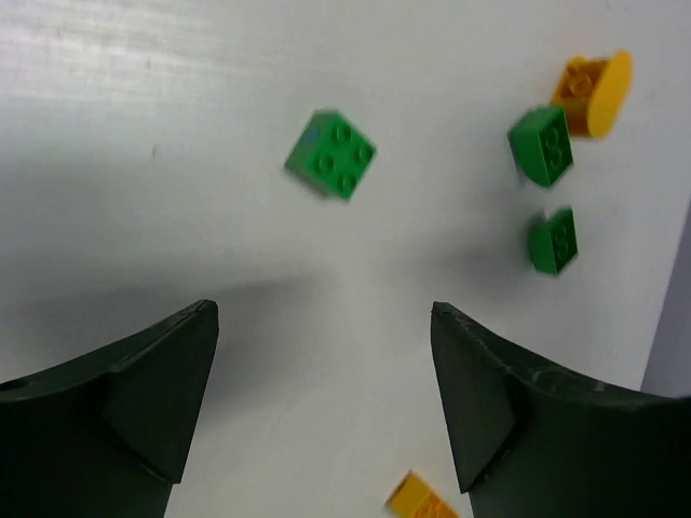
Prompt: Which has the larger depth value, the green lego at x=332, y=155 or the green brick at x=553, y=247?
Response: green brick

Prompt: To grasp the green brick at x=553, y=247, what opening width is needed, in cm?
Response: 3.8

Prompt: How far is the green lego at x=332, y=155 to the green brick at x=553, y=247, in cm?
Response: 21.5

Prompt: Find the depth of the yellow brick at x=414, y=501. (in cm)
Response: 31.6

